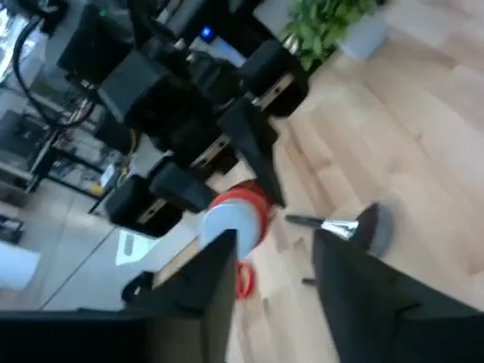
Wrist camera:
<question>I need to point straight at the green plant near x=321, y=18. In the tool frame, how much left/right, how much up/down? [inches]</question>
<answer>right 3.4 inches, up 4.5 inches</answer>
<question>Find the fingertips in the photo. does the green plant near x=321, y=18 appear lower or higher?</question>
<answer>higher</answer>
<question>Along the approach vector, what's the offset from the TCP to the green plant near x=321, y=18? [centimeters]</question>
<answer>~37.5 centimeters</answer>
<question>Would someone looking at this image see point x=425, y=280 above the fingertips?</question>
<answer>no</answer>
